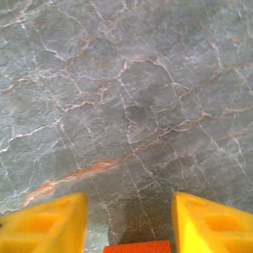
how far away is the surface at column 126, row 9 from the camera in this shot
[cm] roughly 9.8 cm
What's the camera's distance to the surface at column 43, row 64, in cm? roughly 10.4 cm
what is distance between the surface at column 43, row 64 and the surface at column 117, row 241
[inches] roughly 3.8 in
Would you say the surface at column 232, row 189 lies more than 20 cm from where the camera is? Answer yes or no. no
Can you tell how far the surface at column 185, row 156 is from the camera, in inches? roughly 3.9 in
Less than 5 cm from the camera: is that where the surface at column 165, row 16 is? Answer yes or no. no
